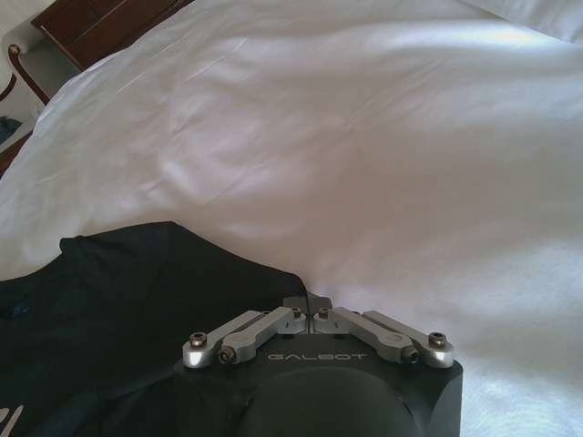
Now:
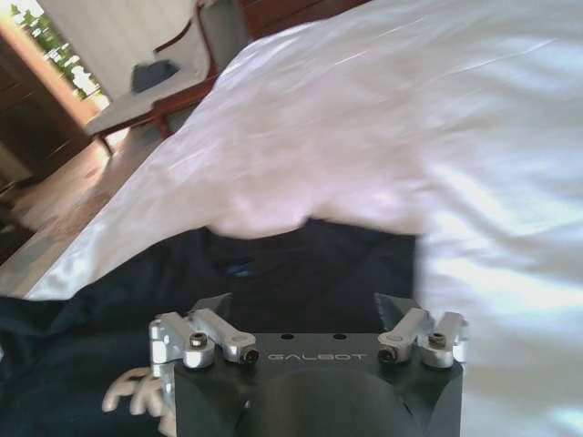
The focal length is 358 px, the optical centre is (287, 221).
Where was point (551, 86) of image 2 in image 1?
[242, 76]
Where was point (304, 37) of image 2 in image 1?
[105, 69]
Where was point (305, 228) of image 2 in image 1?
[65, 251]
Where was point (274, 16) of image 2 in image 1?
[103, 49]
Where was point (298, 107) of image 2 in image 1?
[85, 141]
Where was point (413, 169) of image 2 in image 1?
[150, 172]
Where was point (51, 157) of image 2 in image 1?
out of view
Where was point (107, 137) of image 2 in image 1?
out of view
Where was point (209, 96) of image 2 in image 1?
[21, 150]
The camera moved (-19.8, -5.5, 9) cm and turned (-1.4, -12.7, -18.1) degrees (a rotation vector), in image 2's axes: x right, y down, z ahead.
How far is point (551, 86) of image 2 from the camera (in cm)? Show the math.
Match in image 1: (242, 76)
Lens distortion: small
With the camera's turn undone = (242, 76) rotated by (1.4, 12.7, 18.1) degrees = (370, 70)
Disparity in x = 370 - 551 = -181 px
Pixels from centre = 370 - 287 = 83 px
Depth = (focal length * move right - pixels from centre * move ahead) / disparity = (358 * (-19.8) - 83 * 9) / (-181) = (-7088.4 - 747) / (-181) = -7835.4 / (-181) = 43.3 cm
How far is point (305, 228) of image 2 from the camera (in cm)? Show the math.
Match in image 1: (65, 251)
Lens distortion: small
With the camera's turn undone = (65, 251) rotated by (1.4, 12.7, 18.1) degrees = (165, 188)
Disparity in x = 165 - 305 = -140 px
Pixels from centre = 165 - 287 = -122 px
Depth = (focal length * move right - pixels from centre * move ahead) / disparity = (358 * (-19.8) - (-122) * 9) / (-140) = (-7088.4 - (-1098)) / (-140) = -5990.4 / (-140) = 42.8 cm
